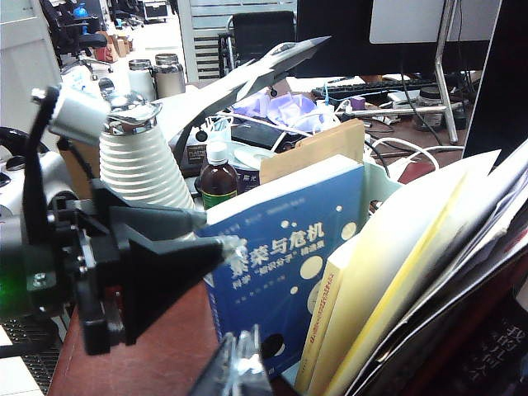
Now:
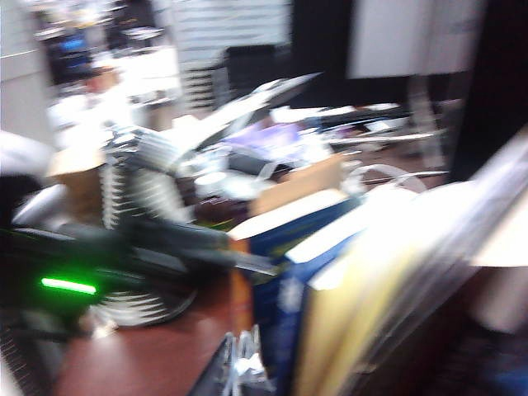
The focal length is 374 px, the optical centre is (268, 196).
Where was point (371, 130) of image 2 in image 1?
[384, 102]
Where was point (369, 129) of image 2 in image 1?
[381, 101]
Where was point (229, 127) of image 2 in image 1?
[231, 95]
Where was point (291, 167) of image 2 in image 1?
[299, 139]
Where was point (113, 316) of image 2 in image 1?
hidden
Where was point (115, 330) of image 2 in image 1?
hidden
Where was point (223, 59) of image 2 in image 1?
[230, 28]
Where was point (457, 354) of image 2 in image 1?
[480, 345]
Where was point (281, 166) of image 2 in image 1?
[288, 137]
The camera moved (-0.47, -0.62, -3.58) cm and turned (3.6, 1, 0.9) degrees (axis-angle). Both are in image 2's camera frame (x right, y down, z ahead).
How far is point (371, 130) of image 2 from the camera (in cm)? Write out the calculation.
In image 1: (384, 102)
Lens distortion: small
Corrected for the turn = (384, 102) rotated by (-3.6, -1, -0.9) degrees = (374, 125)
Disparity in y = 125 - 130 = -5 px, too small to triangulate
Estimated depth ≈ 117.4 cm
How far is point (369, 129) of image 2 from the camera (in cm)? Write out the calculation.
In image 1: (381, 101)
Lens distortion: small
Corrected for the turn = (381, 101) rotated by (-3.6, -1, -0.9) degrees = (371, 124)
Disparity in y = 124 - 129 = -5 px, too small to triangulate
Estimated depth ≈ 118.0 cm
